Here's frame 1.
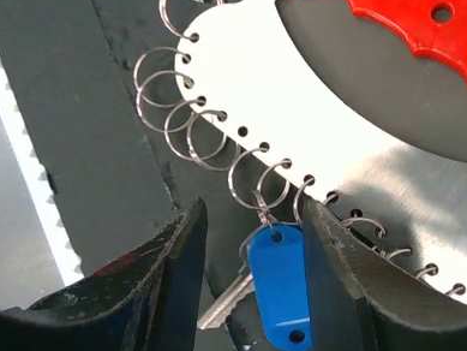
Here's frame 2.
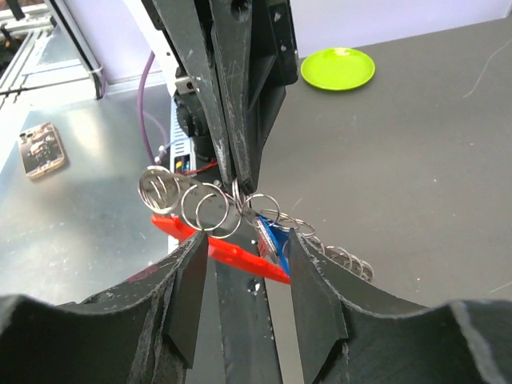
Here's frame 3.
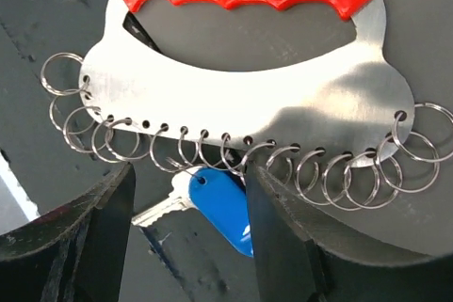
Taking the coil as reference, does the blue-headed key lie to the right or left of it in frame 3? left
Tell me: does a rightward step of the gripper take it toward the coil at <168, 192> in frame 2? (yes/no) no
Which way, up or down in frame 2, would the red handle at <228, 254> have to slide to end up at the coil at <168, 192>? up
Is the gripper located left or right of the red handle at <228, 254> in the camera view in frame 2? right
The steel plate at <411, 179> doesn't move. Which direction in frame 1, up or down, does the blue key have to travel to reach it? up
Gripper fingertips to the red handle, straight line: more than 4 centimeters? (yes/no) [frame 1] yes
